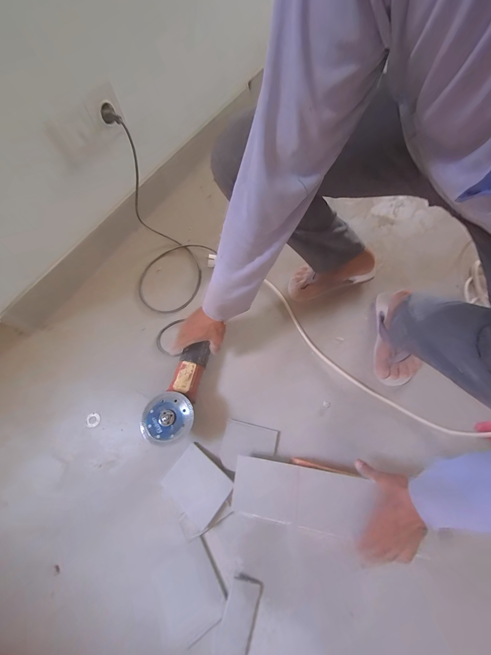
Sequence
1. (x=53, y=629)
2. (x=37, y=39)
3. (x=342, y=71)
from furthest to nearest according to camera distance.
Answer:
1. (x=53, y=629)
2. (x=37, y=39)
3. (x=342, y=71)

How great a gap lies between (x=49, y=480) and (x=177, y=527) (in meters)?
0.281

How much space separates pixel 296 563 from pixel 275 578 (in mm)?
45

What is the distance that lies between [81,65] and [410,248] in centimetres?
94.2

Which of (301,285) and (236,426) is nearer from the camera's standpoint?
(236,426)

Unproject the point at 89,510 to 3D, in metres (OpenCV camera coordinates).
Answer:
(-0.310, 0.363, 0.467)

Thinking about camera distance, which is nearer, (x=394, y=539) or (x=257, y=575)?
(x=394, y=539)

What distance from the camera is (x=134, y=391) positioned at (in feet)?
1.810

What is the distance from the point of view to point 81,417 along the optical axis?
0.528m

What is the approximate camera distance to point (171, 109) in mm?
574

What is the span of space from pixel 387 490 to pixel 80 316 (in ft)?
2.570

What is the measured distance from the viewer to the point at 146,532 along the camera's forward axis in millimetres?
455

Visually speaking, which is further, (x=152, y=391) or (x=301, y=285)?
(x=301, y=285)

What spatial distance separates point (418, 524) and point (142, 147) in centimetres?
97.8

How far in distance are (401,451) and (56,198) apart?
0.919 metres

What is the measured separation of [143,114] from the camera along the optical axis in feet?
1.773

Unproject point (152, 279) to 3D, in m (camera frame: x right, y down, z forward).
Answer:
(-0.266, -0.138, 0.674)

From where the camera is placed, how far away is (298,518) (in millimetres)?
421

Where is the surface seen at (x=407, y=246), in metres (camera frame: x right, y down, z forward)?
(0.553, -0.277, 0.802)

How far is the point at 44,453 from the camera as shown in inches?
19.58

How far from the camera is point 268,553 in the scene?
456mm

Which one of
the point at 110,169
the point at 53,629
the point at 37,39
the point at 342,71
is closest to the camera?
the point at 342,71

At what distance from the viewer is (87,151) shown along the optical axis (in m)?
0.531
